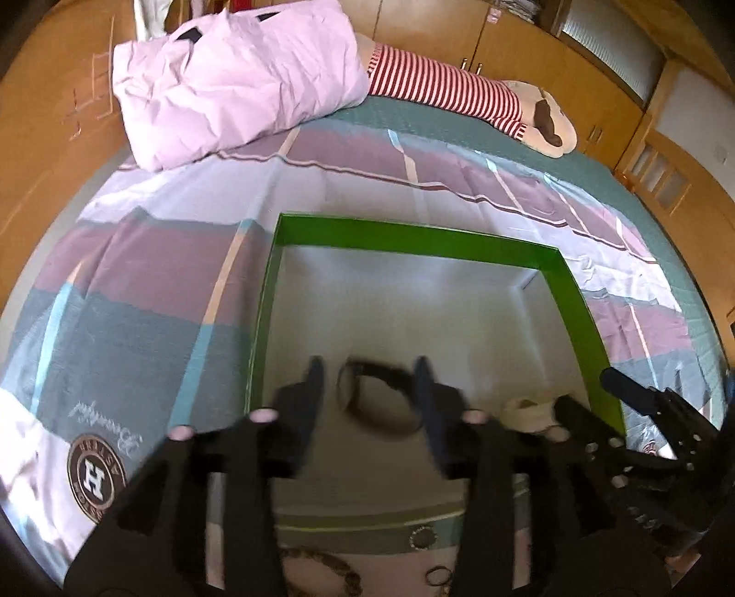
<question>How far does point [249, 164] lie from the point of view of this shot, in metres? Leave out the unit.</question>
<answer>0.351</answer>
<question>How far is point [190, 183] located from point [383, 435], in metres? Leave out the unit.</question>
<answer>0.372</answer>
<question>How far does the camera sit from point [543, 323], in metres? Leave out the unit.</question>
<answer>0.258</answer>
<question>What's the distance from my viewpoint to point [380, 485], in metres? Leave out the unit.</question>
<answer>0.160</answer>
